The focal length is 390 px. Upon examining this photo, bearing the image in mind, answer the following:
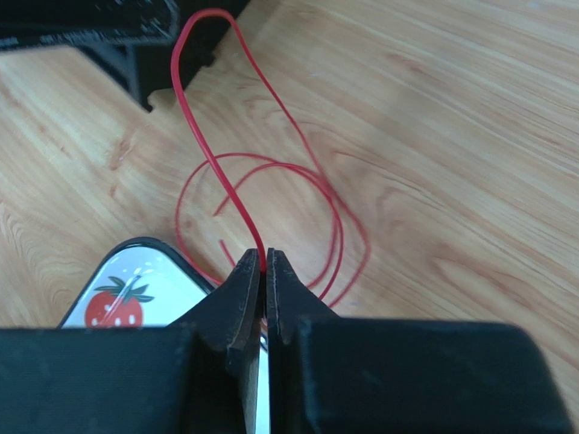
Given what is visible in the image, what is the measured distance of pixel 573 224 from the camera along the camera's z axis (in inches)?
7.61

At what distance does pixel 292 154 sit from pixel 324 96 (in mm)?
43

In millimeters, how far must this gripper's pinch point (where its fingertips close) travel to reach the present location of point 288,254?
89

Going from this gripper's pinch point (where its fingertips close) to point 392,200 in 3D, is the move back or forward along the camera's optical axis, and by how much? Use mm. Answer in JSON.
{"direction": "forward", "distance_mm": 74}

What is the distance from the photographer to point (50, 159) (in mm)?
327

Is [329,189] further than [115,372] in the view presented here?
Yes

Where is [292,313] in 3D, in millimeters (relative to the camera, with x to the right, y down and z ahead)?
(0, 21, 84)

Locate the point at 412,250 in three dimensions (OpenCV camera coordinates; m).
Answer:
(0.066, 0.018, 0.215)

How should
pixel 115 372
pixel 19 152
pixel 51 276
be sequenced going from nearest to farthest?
1. pixel 115 372
2. pixel 51 276
3. pixel 19 152

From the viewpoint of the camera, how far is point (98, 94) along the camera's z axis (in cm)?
32.2

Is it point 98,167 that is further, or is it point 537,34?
point 98,167

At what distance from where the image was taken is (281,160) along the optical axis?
252 millimetres

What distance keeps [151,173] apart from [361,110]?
0.158m

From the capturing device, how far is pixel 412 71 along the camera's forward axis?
0.768 feet

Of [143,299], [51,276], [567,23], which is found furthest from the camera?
[51,276]

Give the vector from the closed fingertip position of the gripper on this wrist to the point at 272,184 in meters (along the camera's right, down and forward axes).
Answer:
(0.000, -0.037, 0.101)

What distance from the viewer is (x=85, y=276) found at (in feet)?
0.947

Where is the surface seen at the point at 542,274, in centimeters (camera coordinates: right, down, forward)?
(12.1, 2.8, 19.4)

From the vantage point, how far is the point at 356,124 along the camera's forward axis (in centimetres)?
23.9

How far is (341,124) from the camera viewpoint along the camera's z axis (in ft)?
0.797

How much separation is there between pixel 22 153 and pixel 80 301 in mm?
174

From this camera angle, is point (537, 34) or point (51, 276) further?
point (51, 276)

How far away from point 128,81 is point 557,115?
0.257 metres

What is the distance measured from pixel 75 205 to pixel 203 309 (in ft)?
0.890

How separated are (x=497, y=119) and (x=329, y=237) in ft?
0.360

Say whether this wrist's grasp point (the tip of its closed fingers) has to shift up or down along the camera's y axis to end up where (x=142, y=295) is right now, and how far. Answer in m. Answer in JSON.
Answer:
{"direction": "down", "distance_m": 0.038}

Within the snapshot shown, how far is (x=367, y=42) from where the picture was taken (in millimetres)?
248
